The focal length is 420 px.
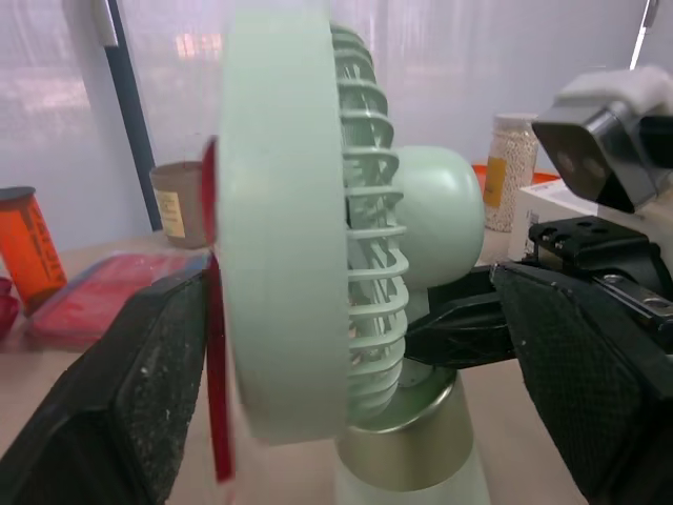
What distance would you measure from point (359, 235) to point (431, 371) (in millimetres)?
104

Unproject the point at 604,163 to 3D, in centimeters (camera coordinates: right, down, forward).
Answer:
(9.0, -3.0, 13.9)

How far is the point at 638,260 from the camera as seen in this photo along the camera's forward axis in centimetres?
14.9

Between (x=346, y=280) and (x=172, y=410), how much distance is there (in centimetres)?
3.8

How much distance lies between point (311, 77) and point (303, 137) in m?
0.014

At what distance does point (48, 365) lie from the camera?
14.51 inches

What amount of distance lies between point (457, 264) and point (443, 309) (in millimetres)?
21

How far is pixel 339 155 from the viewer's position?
0.078 meters

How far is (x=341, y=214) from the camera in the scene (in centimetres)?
7.7

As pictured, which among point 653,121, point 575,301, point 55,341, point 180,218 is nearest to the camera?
point 575,301

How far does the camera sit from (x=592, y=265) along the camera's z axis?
15.1cm

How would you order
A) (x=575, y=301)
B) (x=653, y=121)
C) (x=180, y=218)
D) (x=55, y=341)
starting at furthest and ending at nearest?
(x=180, y=218)
(x=55, y=341)
(x=653, y=121)
(x=575, y=301)

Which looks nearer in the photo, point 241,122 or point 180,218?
point 241,122

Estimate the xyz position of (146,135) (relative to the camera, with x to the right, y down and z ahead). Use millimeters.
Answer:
(-311, -191, 676)

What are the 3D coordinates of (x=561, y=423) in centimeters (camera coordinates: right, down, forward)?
(4.0, 3.1, 7.4)

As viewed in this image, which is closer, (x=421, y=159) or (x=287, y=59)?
(x=287, y=59)

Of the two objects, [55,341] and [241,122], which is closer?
[241,122]

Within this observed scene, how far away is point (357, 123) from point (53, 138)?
714 millimetres

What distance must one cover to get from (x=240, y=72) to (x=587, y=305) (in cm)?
7.7

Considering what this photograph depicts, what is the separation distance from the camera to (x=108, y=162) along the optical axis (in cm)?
68.3

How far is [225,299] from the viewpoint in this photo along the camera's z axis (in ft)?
0.251

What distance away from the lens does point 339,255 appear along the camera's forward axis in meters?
0.077

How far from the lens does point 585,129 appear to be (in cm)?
13.8
